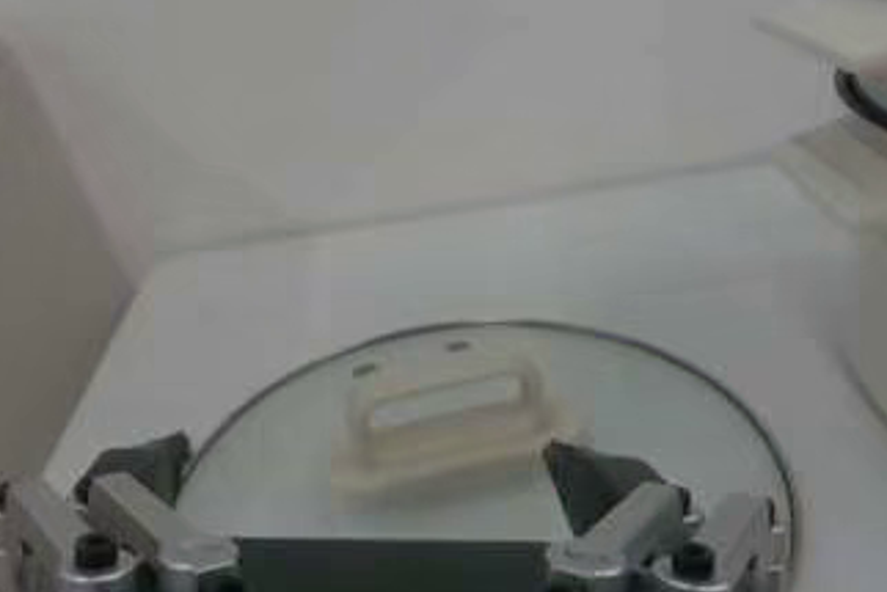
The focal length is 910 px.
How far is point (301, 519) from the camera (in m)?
0.423
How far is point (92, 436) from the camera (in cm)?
52.2
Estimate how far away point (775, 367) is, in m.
0.456
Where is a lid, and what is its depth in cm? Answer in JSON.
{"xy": [389, 447], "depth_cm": 39.7}
